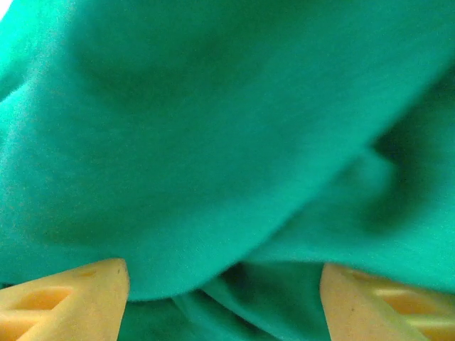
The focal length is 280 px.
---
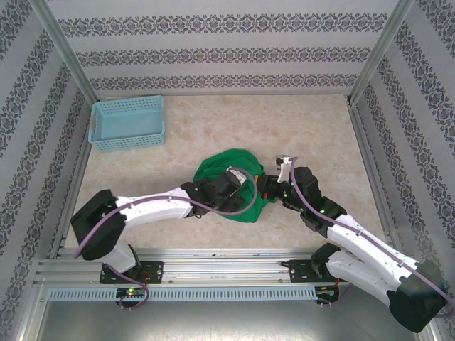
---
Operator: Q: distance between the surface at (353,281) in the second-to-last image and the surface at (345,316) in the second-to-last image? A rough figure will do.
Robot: 11 mm.
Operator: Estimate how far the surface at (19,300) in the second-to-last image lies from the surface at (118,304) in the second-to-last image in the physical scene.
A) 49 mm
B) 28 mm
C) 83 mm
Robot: B
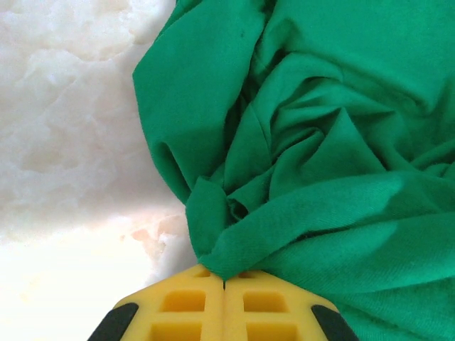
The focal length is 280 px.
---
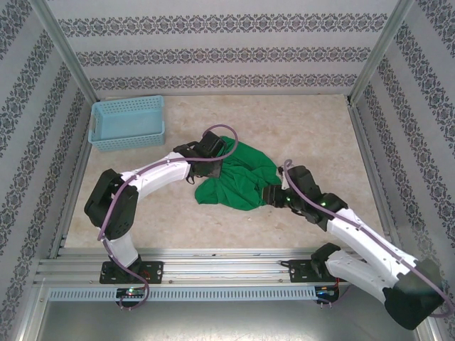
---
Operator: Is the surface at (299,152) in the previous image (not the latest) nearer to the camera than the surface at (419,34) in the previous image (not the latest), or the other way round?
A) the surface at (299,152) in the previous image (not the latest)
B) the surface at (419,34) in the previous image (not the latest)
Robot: A
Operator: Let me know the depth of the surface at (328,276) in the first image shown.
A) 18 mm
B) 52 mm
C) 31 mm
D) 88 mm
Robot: D
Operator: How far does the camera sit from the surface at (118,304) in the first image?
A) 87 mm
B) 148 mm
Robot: A
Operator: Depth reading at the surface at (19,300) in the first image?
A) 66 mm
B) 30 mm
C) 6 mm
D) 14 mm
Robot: A
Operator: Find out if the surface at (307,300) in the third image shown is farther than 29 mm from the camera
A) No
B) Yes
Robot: B
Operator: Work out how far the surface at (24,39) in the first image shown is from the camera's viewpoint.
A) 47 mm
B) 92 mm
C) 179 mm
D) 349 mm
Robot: C
